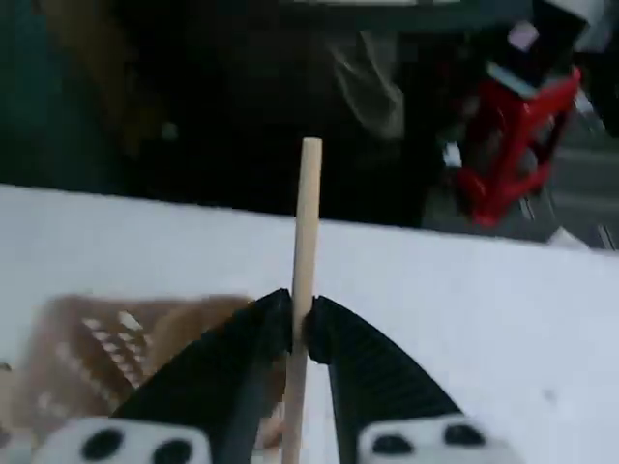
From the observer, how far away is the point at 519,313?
422mm

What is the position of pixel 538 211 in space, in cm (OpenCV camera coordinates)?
(80.5, -7.8, 162.2)

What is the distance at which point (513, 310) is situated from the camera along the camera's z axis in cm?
42.4

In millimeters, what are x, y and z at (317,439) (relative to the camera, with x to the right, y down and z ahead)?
(-2, 164, 347)

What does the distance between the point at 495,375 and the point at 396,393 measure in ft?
1.107

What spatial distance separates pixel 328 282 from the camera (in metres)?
0.439

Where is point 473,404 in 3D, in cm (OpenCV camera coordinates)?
(12.8, 14.5, 36.8)

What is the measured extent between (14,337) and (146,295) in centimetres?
11.9

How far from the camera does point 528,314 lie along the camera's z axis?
423 millimetres

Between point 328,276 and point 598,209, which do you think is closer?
point 328,276

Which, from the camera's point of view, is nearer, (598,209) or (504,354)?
(504,354)

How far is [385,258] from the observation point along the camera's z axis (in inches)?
18.03

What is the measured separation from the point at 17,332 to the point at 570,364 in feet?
1.653

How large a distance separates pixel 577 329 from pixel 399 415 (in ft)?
1.326

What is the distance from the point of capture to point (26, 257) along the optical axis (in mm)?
454

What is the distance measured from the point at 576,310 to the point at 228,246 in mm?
356

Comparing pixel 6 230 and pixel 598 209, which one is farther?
pixel 598 209

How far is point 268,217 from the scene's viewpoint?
49.2 cm

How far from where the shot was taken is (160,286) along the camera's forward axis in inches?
17.10

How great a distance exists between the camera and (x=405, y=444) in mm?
76

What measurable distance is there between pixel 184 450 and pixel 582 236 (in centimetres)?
175.7
